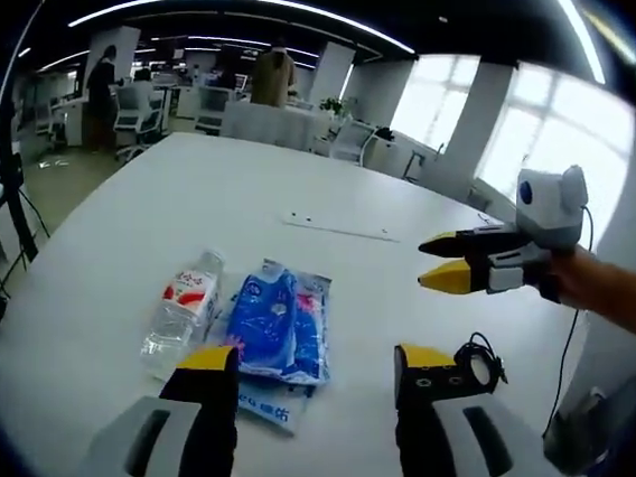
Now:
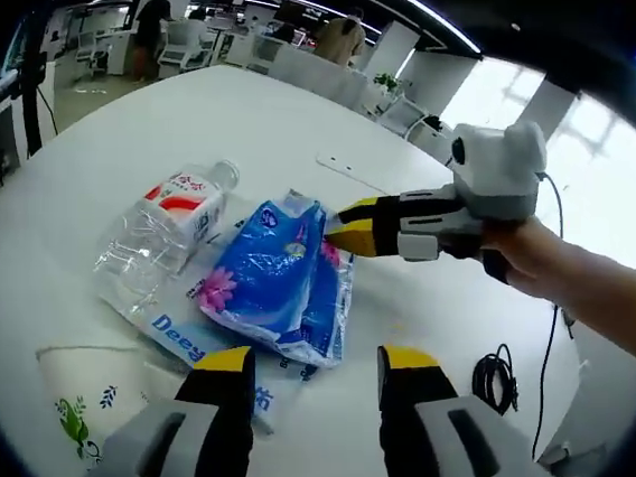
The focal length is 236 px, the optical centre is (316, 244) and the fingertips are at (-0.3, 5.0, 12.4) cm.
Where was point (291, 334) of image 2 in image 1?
[290, 368]
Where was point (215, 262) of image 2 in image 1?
[225, 331]
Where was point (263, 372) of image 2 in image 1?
[277, 397]
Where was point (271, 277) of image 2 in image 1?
[267, 332]
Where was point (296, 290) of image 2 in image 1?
[286, 338]
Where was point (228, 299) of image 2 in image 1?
[242, 355]
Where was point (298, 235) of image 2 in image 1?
[278, 297]
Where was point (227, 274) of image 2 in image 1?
[237, 338]
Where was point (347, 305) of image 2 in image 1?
[326, 338]
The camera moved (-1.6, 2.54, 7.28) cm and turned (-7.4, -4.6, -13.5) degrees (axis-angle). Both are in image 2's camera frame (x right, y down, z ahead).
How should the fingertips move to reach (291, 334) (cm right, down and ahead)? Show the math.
Same point in image 1: (290, 368)
Lens distortion: too large to triangulate
Depth by eye ~ 13.5 cm
Right of the camera ~ -1.5 cm
Down from the camera ~ 5.4 cm
From the fingertips = (right, down, depth) - fingertips = (-1.5, 5.4, 13.5) - (-0.3, 5.0, 12.4) = (-1.2, 0.4, 1.1) cm
If I closed now, would that point be between the fingertips? maybe
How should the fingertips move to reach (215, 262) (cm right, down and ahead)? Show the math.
Same point in image 1: (225, 331)
Lens distortion: too large to triangulate
Depth by eye ~ 17.2 cm
Right of the camera ~ -7.9 cm
Down from the camera ~ 1.4 cm
From the fingertips = (right, down, depth) - fingertips = (-7.9, 1.4, 17.2) - (-0.3, 5.0, 12.4) = (-7.6, -3.6, 4.8) cm
If I closed now, would that point be between the fingertips? no
